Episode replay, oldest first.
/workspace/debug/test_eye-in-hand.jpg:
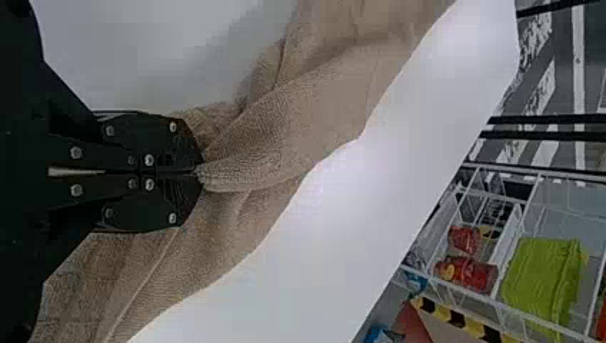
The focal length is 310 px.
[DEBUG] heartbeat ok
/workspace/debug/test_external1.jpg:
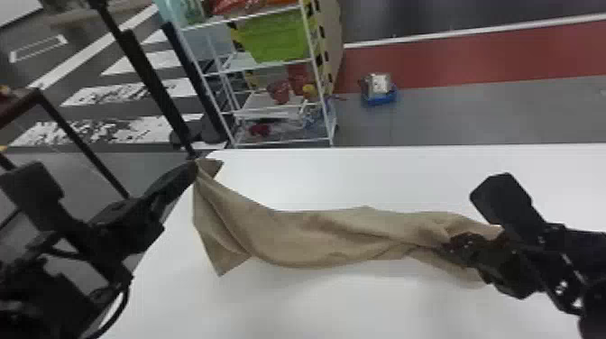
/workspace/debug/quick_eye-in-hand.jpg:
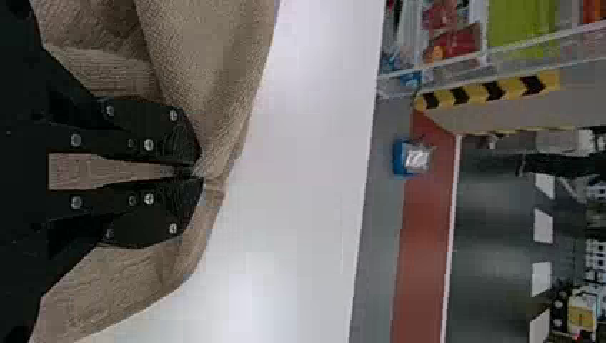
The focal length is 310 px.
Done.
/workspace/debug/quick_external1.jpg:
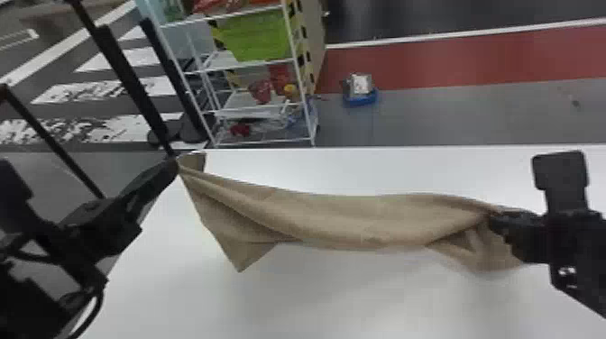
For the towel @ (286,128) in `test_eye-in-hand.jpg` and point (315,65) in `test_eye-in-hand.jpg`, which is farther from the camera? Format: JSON {"answer": "point (315,65) in `test_eye-in-hand.jpg`"}
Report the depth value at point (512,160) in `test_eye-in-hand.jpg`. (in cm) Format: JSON {"answer_cm": 304.0}
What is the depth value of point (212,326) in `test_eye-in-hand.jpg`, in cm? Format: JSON {"answer_cm": 26.9}
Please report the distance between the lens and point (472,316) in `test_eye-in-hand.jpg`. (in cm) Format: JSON {"answer_cm": 140.4}
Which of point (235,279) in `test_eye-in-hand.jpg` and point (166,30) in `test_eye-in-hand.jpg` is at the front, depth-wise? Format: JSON {"answer": "point (166,30) in `test_eye-in-hand.jpg`"}
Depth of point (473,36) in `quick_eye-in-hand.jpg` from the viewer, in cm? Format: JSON {"answer_cm": 134.5}
